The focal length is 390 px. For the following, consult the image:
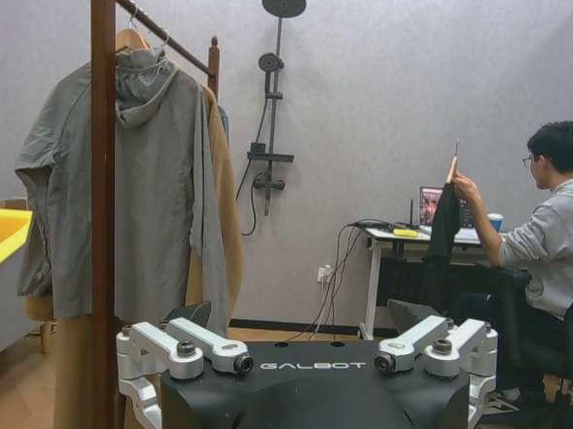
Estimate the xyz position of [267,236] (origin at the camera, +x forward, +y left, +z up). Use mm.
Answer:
(2447, 125, -144)

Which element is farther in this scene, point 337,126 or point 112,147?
point 337,126

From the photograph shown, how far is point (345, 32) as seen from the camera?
2.325 metres

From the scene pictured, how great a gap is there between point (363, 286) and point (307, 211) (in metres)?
0.597

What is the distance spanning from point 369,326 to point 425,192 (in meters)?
0.852

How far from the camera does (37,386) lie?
170.5 centimetres

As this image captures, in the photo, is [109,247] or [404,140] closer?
[109,247]

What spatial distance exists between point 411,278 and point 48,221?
180.2 centimetres

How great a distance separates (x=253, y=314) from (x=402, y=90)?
66.79 inches

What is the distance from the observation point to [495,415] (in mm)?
1585

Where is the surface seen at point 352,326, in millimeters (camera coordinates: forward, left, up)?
(2481, -428, -727)

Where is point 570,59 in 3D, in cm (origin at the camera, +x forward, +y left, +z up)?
(236.2, -173.4, 94.5)

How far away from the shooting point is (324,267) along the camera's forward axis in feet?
8.115

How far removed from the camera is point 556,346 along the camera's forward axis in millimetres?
1376

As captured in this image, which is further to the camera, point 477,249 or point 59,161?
point 477,249

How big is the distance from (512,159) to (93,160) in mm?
2433

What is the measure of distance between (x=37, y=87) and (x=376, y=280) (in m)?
2.367

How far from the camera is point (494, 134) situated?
240.3cm

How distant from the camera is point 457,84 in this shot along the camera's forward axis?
93.18 inches

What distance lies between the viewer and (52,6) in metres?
2.284

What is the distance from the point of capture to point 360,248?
2.424 metres
